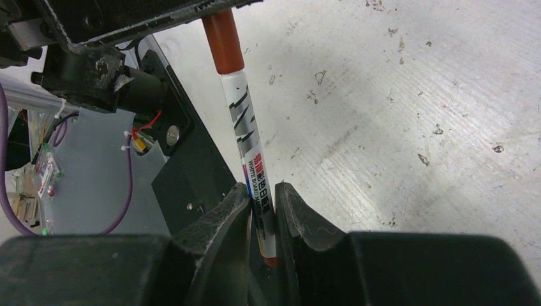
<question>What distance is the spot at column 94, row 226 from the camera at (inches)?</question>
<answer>20.4 inches</answer>
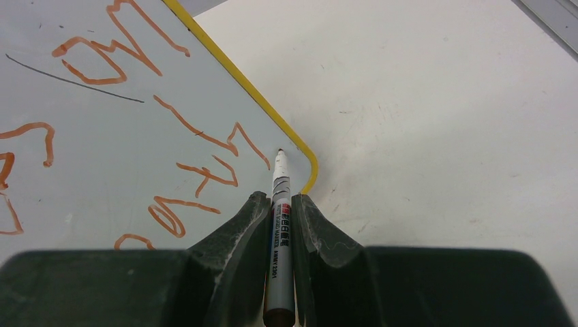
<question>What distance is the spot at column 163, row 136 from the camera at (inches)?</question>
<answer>6.6 inches</answer>
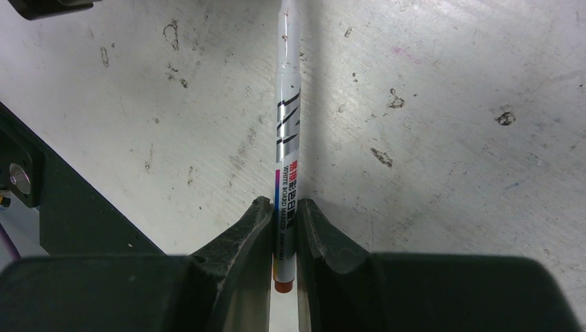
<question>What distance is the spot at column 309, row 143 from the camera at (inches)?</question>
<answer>5.5 inches</answer>
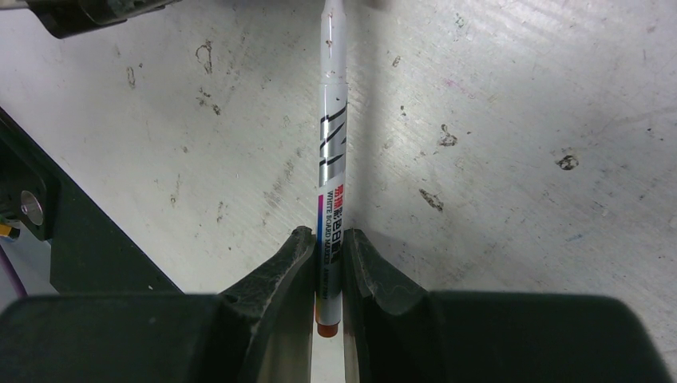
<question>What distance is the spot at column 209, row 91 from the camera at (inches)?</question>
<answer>6.6 inches</answer>
